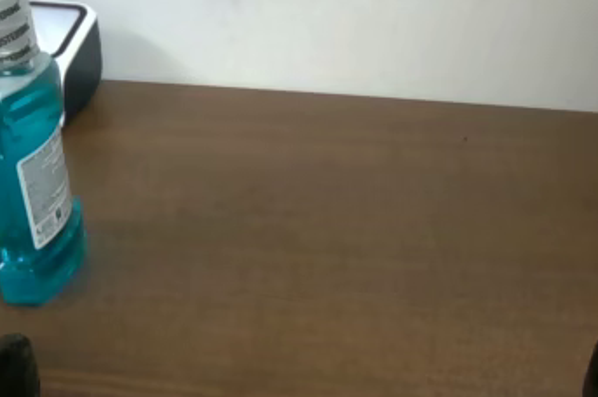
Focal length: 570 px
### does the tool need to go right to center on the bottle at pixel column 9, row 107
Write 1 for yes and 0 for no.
0

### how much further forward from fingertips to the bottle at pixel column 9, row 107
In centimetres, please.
18.4 centimetres

